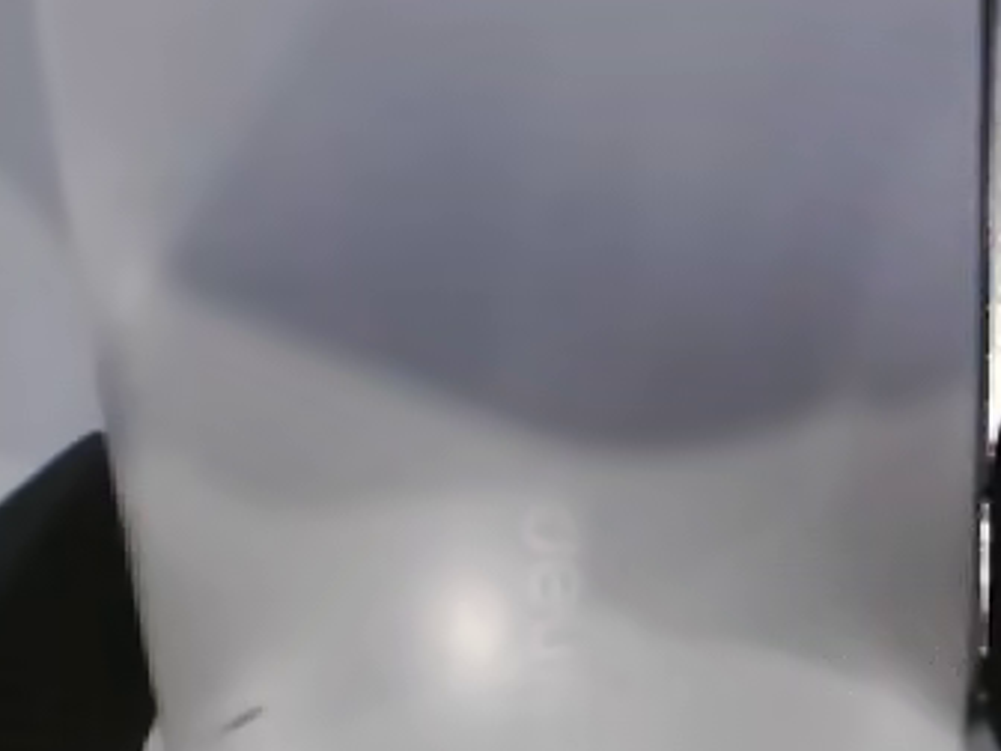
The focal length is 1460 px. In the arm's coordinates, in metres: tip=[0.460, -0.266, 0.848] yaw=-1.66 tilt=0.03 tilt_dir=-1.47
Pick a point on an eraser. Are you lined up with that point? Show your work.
Eraser: pixel (522, 299)
Where the gripper would land: (570, 517)
Gap right in the image ~ -0.003 m
Gap up in the image ~ 0.026 m
Image right, in the arm's axes = (cos(yaw), sin(yaw)) = (cos(-1.66), sin(-1.66)) = (-0.089, -0.996)
Image up, in the arm's axes = (-sin(yaw), cos(yaw)) = (0.996, -0.089)
Move = gap right * image right + gap up * image up = -0.003 * (-0.089, -0.996) + 0.026 * (0.996, -0.089) = (0.026, 0.001) m
Target = tip + move = (0.460, -0.266) + (0.026, 0.001) = (0.486, -0.265) m
Distance to move = sqrt(0.026**2 + 0.001**2) = 0.026 m
Lined up (within 0.02 m)? 0.026 >= 0.02, so no
